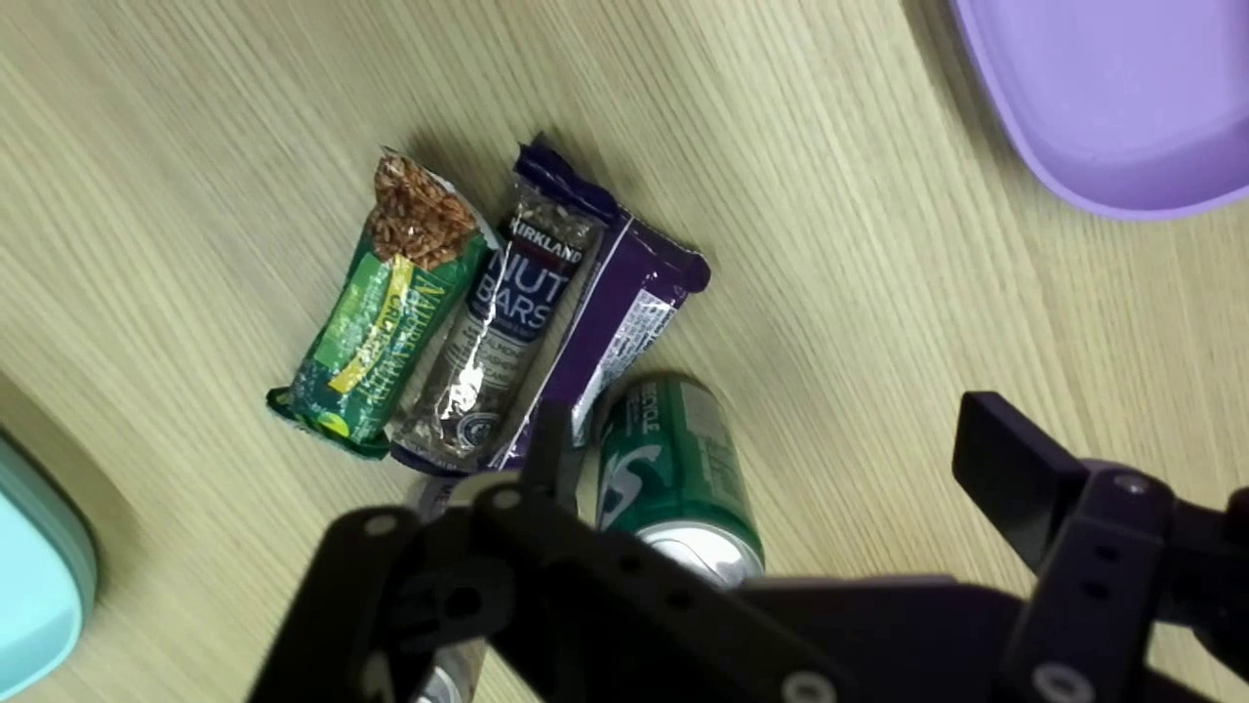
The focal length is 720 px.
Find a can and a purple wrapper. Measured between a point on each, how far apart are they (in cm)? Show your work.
Can: at (674, 499), depth ~ 22.2 cm
Purple wrapper: at (648, 271), depth ~ 27.4 cm
Offset in the image plane ~ 7.7 cm
Depth offset = 27.4 - 22.2 = 5.2 cm
Straight-line distance = sqrt(offset in the image plane**2 + depth offset**2) = sqrt(7.7**2 + 5.2**2) = 9.3 cm
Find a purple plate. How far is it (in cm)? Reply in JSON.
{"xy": [1116, 74], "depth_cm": 26.0}
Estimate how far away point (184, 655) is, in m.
0.381
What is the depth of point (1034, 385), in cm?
30.8
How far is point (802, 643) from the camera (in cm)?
7.7
